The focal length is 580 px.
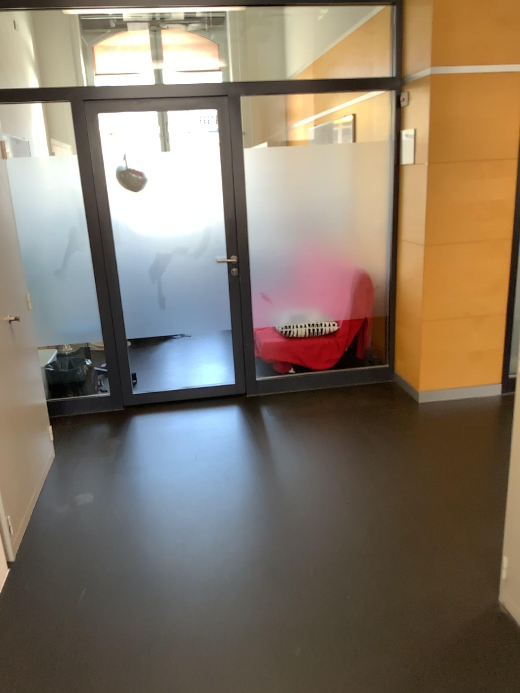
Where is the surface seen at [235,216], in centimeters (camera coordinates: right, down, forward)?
(-16, -83, 389)

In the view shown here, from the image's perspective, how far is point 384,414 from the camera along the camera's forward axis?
384 centimetres

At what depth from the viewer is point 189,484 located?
306 cm

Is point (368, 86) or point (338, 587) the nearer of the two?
point (338, 587)

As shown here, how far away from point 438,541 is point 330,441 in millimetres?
1067

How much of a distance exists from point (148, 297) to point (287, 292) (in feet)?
3.20

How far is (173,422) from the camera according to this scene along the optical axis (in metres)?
3.84

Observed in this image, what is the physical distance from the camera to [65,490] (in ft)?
10.0

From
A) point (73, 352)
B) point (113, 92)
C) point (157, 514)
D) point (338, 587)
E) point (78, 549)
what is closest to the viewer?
point (338, 587)

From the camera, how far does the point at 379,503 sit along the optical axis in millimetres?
2793

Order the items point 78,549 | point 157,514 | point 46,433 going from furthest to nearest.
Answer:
1. point 46,433
2. point 157,514
3. point 78,549

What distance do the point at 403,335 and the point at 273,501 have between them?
1.79 meters

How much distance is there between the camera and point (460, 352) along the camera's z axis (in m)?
3.89

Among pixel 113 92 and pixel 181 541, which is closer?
pixel 181 541

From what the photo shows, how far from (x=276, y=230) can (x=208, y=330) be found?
854 millimetres

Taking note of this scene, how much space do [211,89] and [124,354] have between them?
1868 millimetres

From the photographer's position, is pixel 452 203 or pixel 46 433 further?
pixel 452 203

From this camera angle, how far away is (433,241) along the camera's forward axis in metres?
3.63

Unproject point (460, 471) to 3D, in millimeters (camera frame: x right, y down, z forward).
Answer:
(1071, 702, 3055)

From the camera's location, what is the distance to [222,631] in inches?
81.1

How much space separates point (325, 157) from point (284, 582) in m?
2.75

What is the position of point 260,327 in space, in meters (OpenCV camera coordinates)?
(0.01, -0.08, 4.19)

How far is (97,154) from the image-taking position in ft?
12.0
